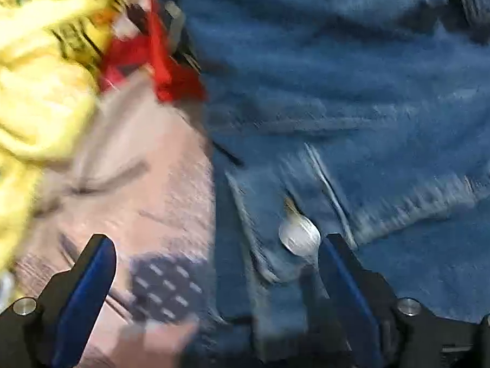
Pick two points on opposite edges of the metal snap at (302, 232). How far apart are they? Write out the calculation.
True size: about 1.7 cm
Edges: (291, 253), (310, 221)
Size in the image = sqrt((310 - 291)^2 + (253 - 221)^2) = 37 px
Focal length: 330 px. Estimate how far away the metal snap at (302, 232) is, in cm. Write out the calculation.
Depth = focal length * true size / size in the image = 330 * 1.7 / 37 = 15.2 cm
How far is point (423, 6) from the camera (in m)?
0.180
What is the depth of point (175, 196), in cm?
20.3
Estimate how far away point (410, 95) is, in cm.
17.6
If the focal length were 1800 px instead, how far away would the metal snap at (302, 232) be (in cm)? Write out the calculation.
Depth = focal length * true size / size in the image = 1800 * 1.7 / 37 = 82.7 cm
